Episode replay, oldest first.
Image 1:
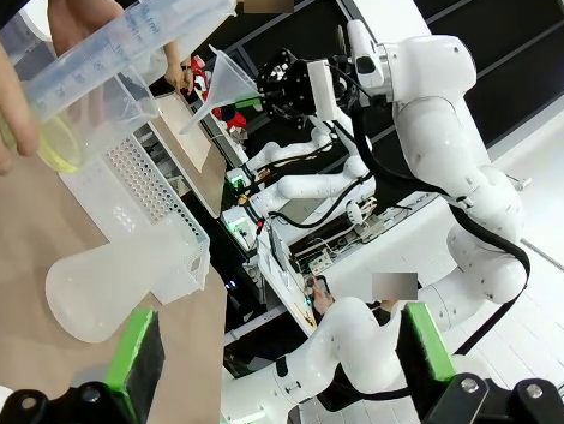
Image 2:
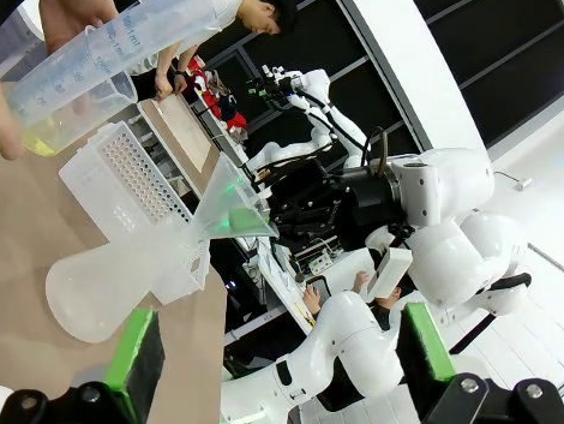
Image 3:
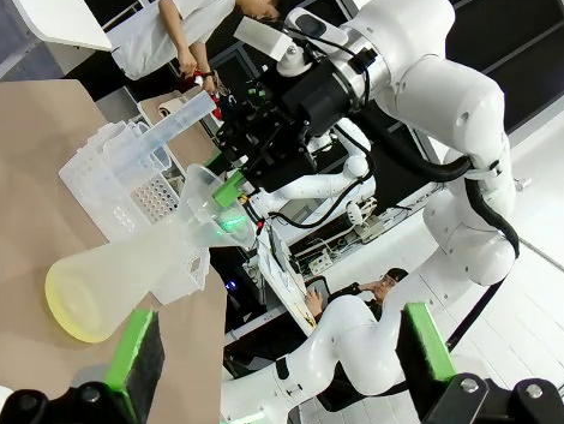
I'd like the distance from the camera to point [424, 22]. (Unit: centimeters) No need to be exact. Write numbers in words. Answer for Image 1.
four hundred twenty-three centimetres
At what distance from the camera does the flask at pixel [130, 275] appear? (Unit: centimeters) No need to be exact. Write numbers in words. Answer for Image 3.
forty-two centimetres
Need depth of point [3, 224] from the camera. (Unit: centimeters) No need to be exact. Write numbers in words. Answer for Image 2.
forty-one centimetres
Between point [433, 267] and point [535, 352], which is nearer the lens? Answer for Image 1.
point [535, 352]
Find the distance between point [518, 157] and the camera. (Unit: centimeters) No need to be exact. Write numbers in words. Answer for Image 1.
four hundred fifty centimetres
